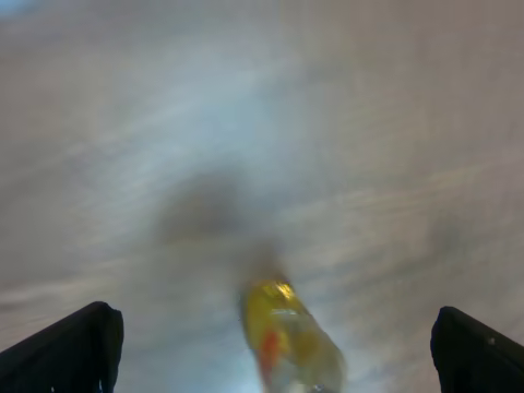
Measured from the fingertips, the bottle at pixel (x=275, y=343) is 15.0 centimeters away.
